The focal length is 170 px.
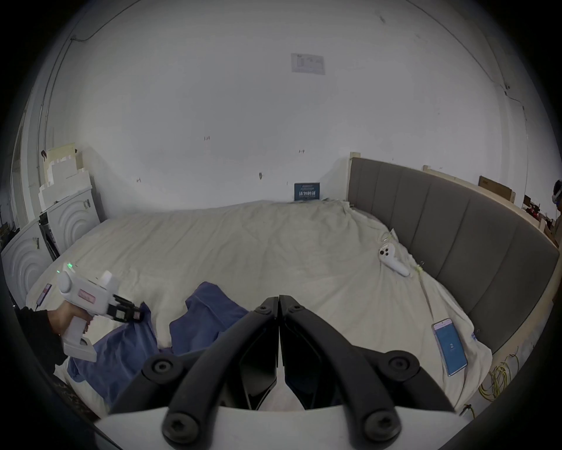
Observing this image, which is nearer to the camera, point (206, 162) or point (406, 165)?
point (206, 162)

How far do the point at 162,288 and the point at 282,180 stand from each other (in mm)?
920

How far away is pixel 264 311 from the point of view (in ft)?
0.276

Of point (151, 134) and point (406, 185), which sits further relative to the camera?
point (151, 134)

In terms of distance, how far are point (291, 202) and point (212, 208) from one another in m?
0.517

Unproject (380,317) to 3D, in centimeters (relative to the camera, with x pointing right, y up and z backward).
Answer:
(23.5, -21.7, -30.8)

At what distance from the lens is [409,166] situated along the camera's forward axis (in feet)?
3.541

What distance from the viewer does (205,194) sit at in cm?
107.1

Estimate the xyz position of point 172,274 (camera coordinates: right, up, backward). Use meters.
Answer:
(-0.357, -0.161, -0.454)

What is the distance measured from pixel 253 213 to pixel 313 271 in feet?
1.767

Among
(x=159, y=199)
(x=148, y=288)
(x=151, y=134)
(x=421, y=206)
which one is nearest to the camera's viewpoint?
(x=148, y=288)

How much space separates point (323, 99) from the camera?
86.6 cm

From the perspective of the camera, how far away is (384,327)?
0.285 meters

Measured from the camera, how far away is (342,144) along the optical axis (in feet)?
3.293

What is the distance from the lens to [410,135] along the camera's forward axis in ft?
3.164

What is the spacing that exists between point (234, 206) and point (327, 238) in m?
0.672

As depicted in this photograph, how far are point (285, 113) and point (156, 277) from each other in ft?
3.561

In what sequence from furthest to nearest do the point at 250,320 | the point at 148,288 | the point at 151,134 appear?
the point at 151,134 → the point at 148,288 → the point at 250,320

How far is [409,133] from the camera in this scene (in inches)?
37.76

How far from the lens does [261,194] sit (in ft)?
3.651

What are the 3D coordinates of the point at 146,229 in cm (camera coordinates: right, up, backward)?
(-76.7, -2.4, -74.4)

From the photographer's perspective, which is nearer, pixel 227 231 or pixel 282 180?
pixel 227 231

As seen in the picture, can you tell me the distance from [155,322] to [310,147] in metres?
1.159
